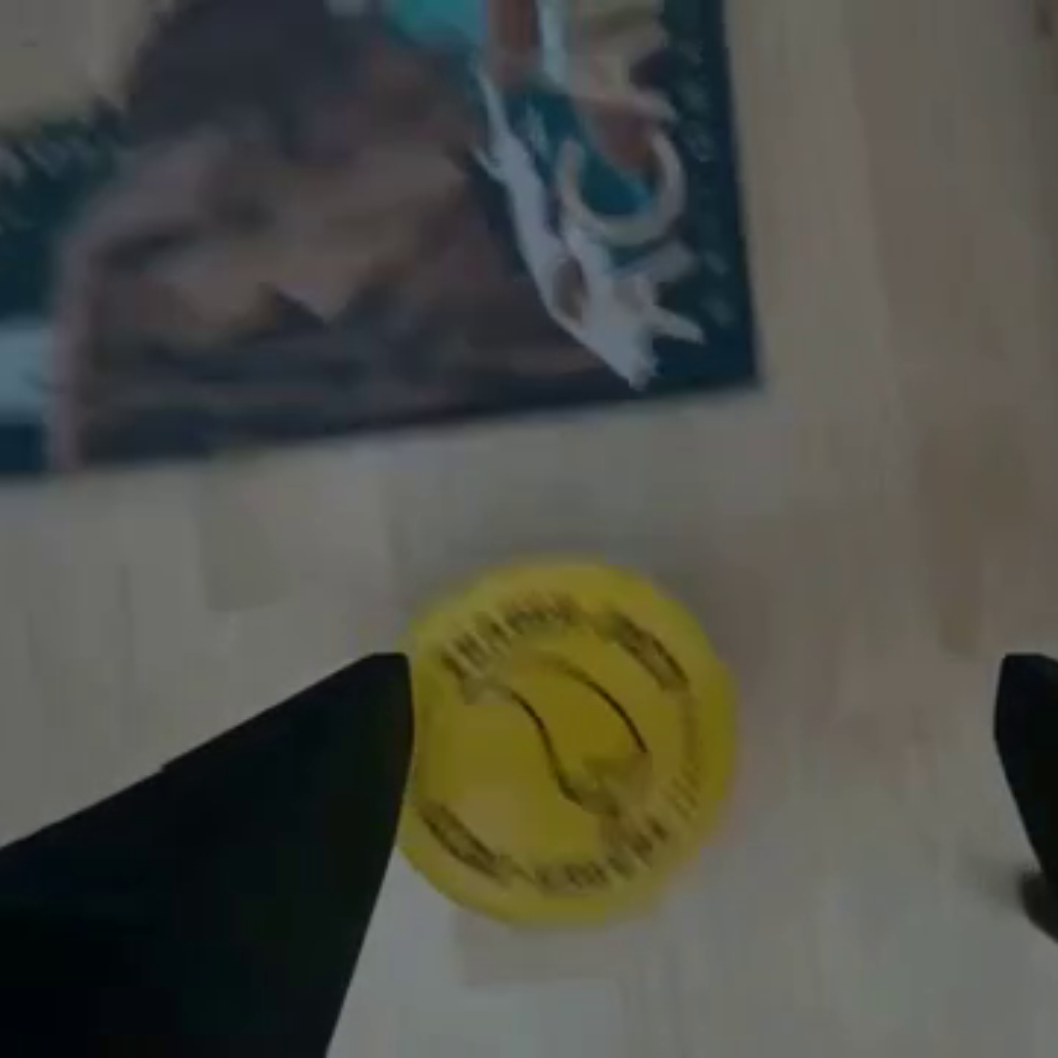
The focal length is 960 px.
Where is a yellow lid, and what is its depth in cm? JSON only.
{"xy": [577, 724], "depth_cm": 12.3}
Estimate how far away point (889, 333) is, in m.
0.237
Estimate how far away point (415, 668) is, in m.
0.121
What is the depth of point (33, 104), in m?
0.209
